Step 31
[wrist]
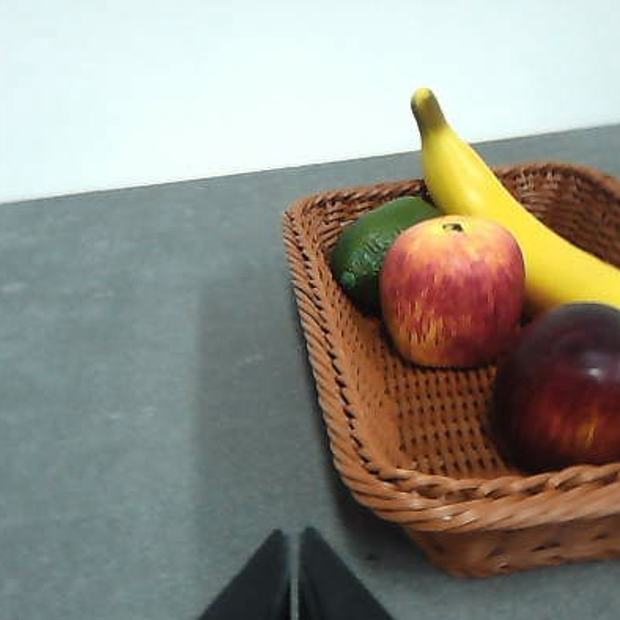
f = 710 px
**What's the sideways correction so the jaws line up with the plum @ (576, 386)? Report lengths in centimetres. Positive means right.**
9.9

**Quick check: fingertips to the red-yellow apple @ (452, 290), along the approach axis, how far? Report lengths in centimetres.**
21.0

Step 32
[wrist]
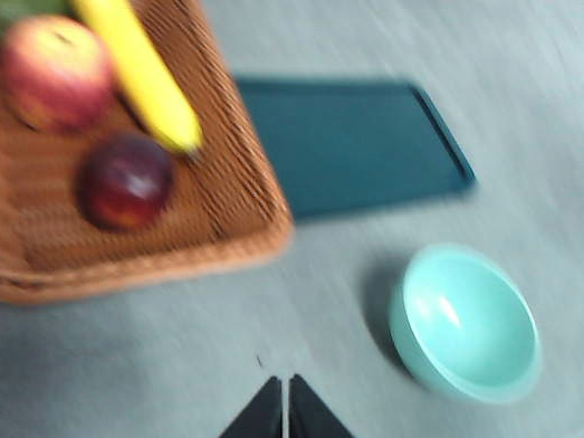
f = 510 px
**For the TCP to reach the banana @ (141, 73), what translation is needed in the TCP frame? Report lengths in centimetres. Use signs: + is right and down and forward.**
[-10.8, -7.5, 29.5]

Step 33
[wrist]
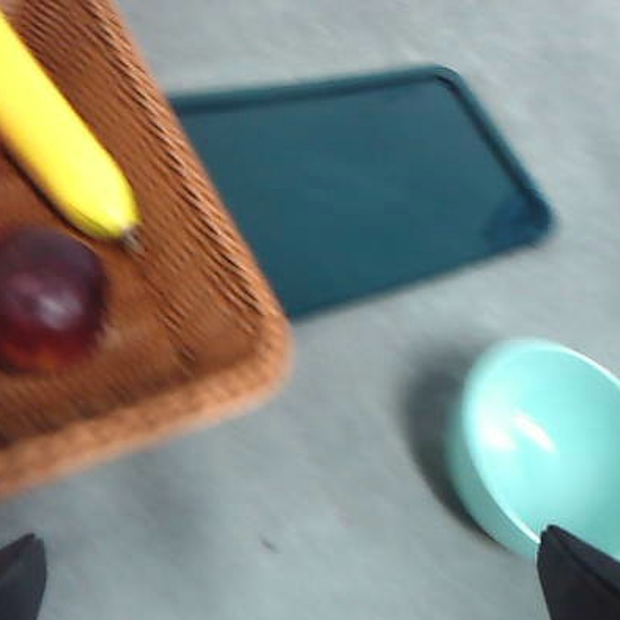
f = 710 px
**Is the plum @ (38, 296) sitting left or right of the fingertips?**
left

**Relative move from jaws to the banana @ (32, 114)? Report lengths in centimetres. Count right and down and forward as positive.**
[-12.8, -7.0, 26.6]

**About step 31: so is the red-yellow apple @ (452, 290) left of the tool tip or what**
no

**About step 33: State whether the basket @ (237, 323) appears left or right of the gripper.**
left

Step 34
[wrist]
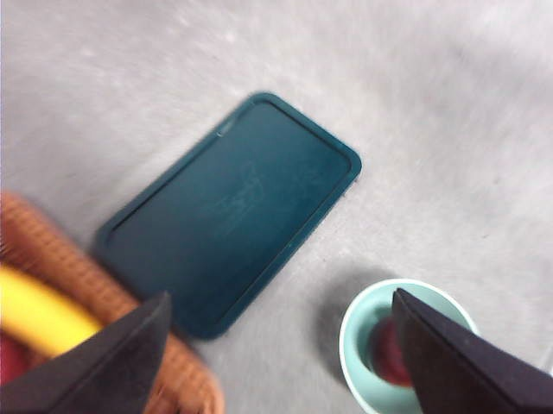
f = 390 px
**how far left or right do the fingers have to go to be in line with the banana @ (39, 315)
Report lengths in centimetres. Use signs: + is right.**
-19.6

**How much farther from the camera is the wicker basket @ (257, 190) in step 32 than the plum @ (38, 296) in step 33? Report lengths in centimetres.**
6.8

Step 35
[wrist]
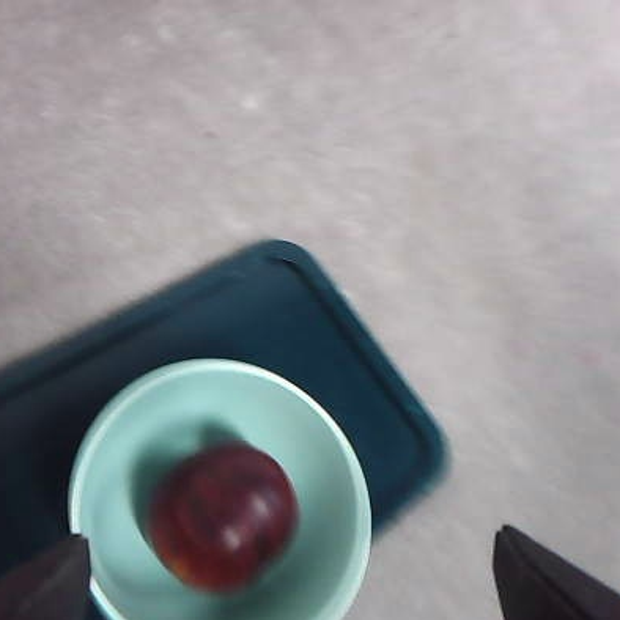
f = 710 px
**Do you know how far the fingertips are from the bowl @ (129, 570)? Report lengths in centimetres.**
20.9

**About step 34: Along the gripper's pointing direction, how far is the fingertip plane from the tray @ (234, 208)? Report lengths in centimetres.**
28.5

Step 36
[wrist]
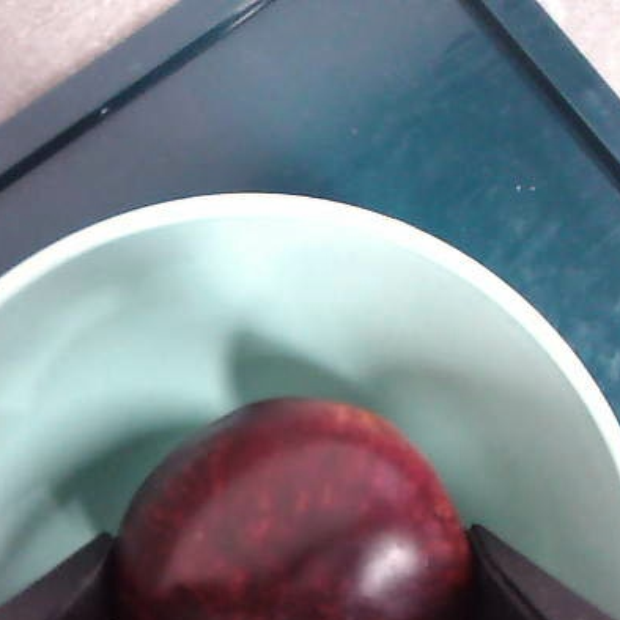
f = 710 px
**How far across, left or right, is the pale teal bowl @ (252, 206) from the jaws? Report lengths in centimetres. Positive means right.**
-0.8

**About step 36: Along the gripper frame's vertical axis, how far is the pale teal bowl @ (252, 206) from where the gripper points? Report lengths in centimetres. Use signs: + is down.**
-5.7

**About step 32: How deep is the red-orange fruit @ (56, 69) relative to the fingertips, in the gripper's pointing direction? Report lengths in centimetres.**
23.7

